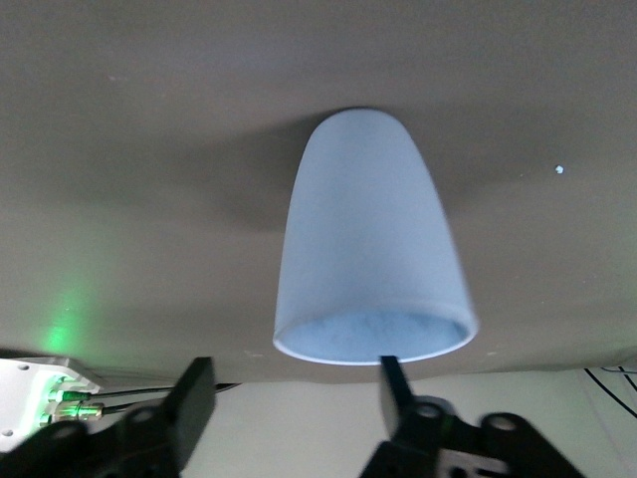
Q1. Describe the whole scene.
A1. A pale blue, tapered cup-like object rests on a plain greyish-brown surface, with its open end facing the gripper. Two black gripper fingers reach in from the bottom edge, and a white device with a glowing green light sits at the lower left. A pale area and some dark cables are visible along the bottom of the view.

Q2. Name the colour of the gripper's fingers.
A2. The gripper's fingers are black.

Q3. what depth is the point at 146,275 at
A3. 31.9 centimeters

Q4. Do you think the point at 189,437 or the point at 489,36 is closer to the camera?
A4. The point at 189,437

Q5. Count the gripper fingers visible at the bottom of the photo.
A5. There are two gripper fingers visible.

Q6. Would you say the cup at 370,249 lies more than 20 centimeters from where the camera is? (Y/N)
A6. N

Q7. How far off is the point at 483,233 from whoever took this picture?
A7. 27.6 centimeters

